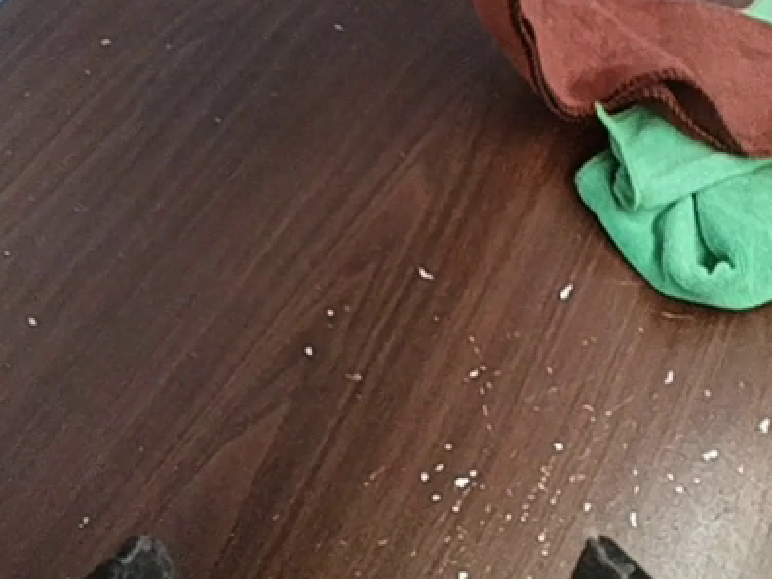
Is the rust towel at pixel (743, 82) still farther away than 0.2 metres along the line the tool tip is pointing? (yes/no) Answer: yes
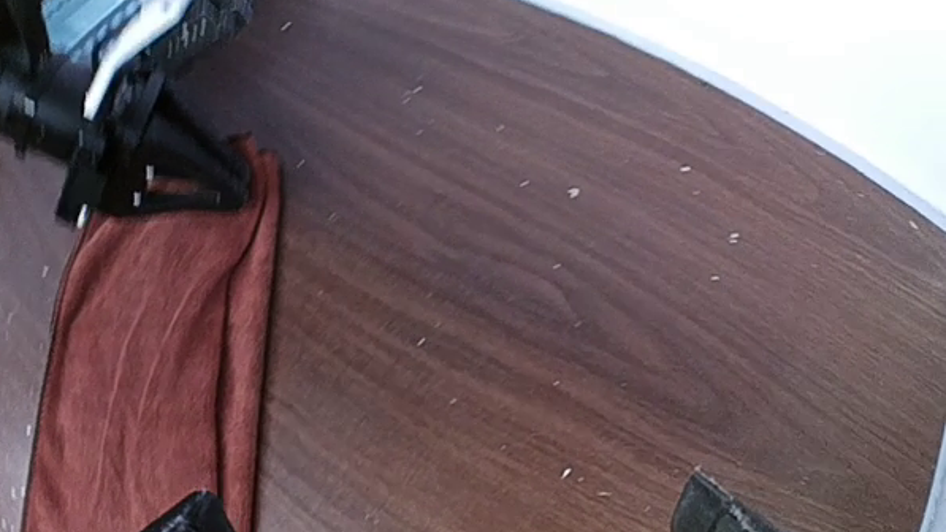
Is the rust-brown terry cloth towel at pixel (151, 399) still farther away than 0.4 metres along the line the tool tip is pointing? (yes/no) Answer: no
